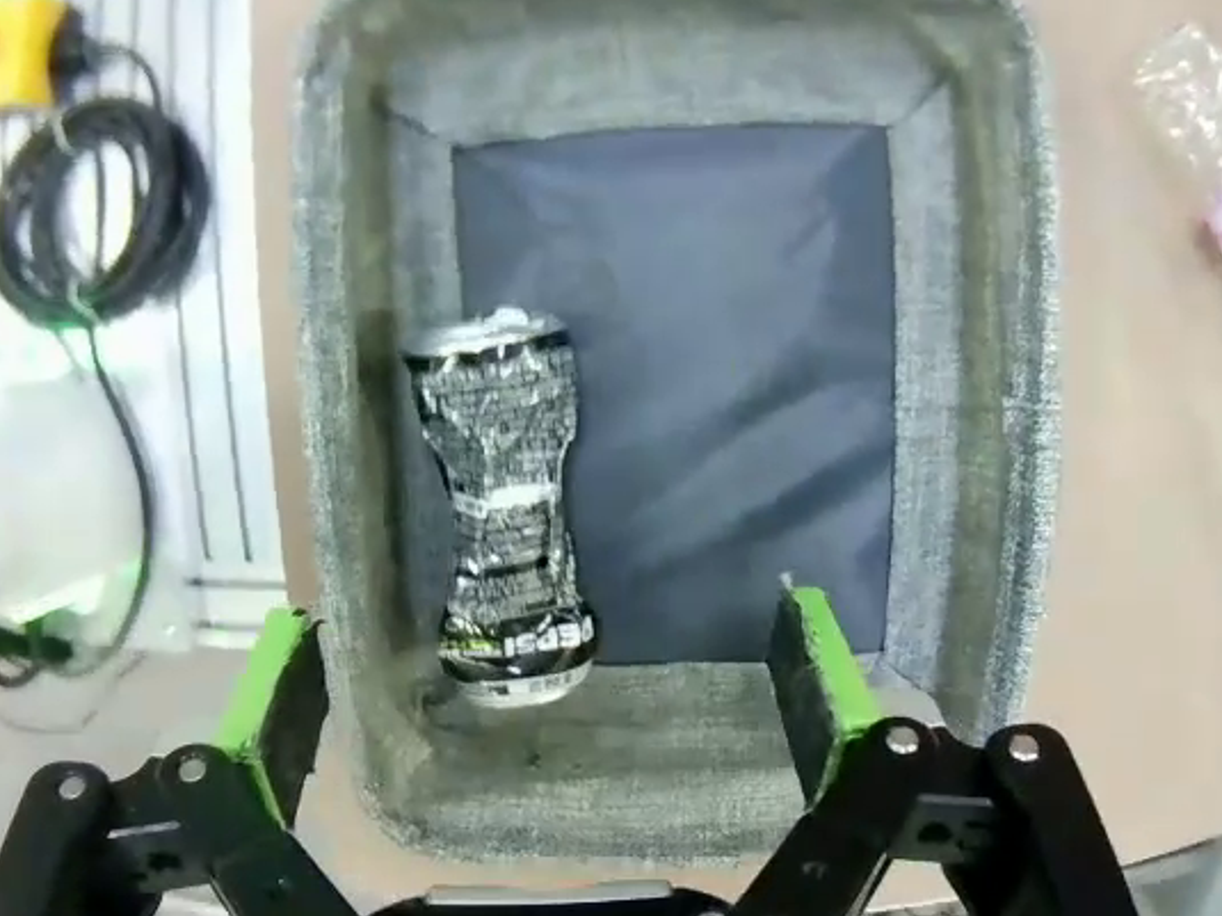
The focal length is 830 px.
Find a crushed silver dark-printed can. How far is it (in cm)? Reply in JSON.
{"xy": [505, 521], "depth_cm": 27.4}
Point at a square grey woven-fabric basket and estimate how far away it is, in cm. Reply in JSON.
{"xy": [336, 291], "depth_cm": 24.3}
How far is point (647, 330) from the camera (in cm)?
30.0
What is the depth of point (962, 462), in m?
0.27
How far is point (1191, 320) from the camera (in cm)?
27.0
